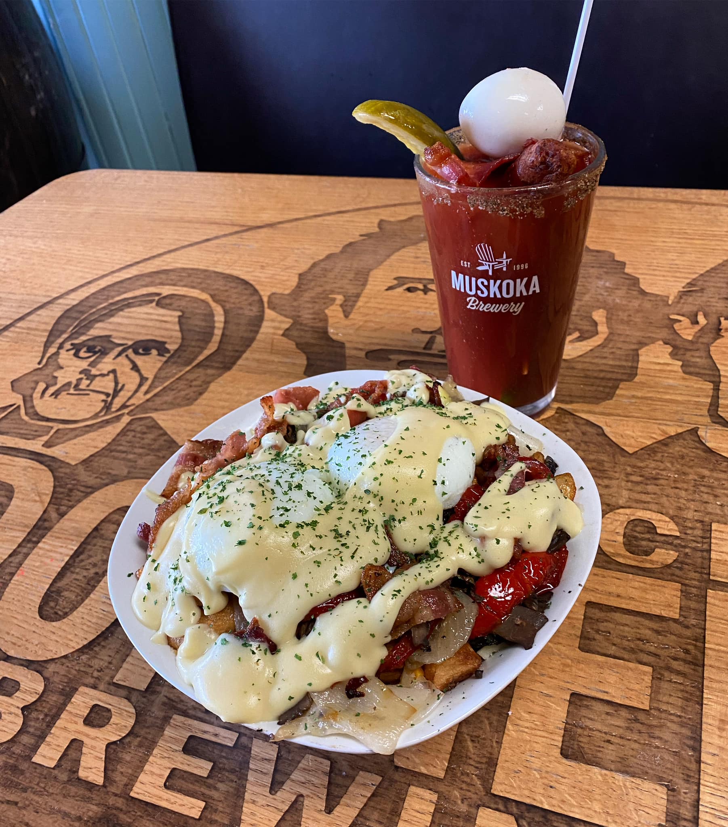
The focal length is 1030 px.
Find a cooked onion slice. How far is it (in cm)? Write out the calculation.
Location: (365, 714)
Edges: (274, 735), (436, 699)
Size in pixels = sqrt((436 - 274)**2 + (735 - 699)**2) = 166 px
Physical size ~ 6.6 cm
Distance from the camera = focal length * physical size / size in pixels = 1030 * 6.6 / 166 = 41.0 cm
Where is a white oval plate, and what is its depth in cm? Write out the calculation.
Location: (449, 701)
Edges: (108, 576), (585, 576)
Size in pixels = 585 - 108 = 477 px
Physical size ~ 20.8 cm
Distance from the camera = focal length * physical size / size in pixels = 1030 * 20.8 / 477 = 44.9 cm
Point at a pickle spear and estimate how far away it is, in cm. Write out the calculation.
Location: (405, 125)
Edges: (358, 105), (461, 156)
Size in pixels = sqrt((461 - 358)**2 + (156 - 105)**2) = 115 px
Physical size ~ 5.6 cm
Distance from the camera = focal length * physical size / size in pixels = 1030 * 5.6 / 115 = 50.2 cm
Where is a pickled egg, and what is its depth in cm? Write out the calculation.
Location: (511, 111)
Edges: (460, 126), (562, 96)
Size in pixels = sqrt((562 - 460)**2 + (126 - 96)**2) = 106 px
Physical size ~ 5.0 cm
Distance from the camera = focal length * physical size / size in pixels = 1030 * 5.0 / 106 = 48.6 cm
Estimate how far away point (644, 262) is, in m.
0.68
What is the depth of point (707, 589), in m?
0.48
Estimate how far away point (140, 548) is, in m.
0.49
